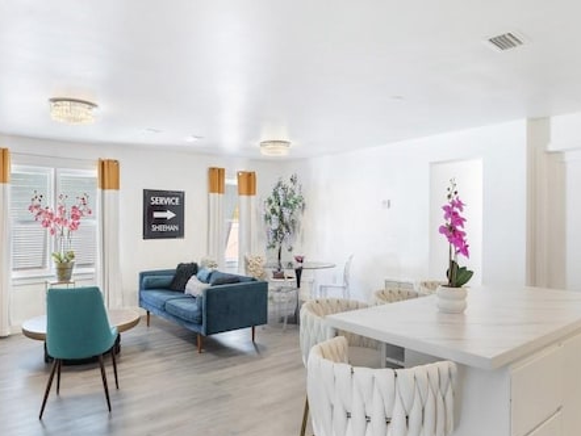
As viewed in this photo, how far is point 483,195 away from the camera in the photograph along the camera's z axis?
5055mm

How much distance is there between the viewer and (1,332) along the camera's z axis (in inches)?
201

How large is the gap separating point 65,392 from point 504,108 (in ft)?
15.8

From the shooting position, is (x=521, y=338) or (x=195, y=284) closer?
(x=521, y=338)

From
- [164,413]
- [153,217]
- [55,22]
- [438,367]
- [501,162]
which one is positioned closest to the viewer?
[438,367]

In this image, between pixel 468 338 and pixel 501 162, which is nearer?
pixel 468 338

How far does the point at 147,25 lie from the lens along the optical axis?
2.42 m

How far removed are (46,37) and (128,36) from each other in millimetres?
477

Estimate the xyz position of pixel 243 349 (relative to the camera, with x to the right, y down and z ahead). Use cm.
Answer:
(-53, 149, 473)

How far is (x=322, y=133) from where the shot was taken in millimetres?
5391

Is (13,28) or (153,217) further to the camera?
(153,217)

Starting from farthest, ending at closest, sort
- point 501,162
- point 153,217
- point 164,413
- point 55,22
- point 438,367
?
1. point 153,217
2. point 501,162
3. point 164,413
4. point 55,22
5. point 438,367

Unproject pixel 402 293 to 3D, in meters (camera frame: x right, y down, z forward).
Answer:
(0.77, 0.52, 2.93)

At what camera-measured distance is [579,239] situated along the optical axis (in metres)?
4.53

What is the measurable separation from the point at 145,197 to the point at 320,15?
484 cm

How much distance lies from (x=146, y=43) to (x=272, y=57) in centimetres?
81

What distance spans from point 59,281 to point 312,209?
433 cm

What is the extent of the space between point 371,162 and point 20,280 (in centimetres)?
513

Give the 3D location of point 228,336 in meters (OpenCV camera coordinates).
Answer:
(-0.79, 1.49, 5.27)

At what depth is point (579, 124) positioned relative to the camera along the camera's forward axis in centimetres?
446

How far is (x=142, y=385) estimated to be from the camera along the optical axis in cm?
367

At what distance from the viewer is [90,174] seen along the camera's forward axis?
603 centimetres

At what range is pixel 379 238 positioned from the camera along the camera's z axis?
20.8 ft
